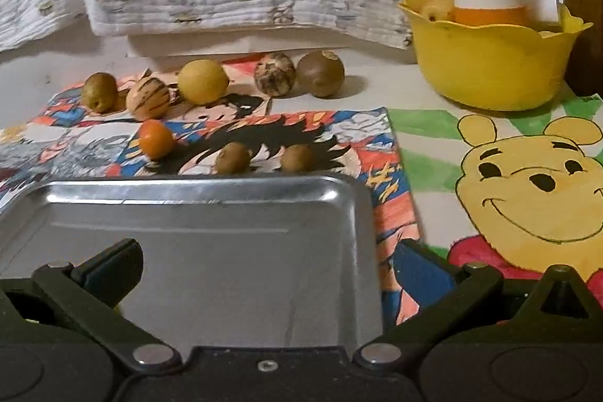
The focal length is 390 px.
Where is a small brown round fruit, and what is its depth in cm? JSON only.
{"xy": [319, 70], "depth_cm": 41.9}
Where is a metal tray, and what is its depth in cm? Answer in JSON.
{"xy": [256, 260], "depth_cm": 23.1}
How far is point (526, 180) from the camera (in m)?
0.25
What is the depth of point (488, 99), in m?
0.33
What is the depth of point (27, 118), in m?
0.66
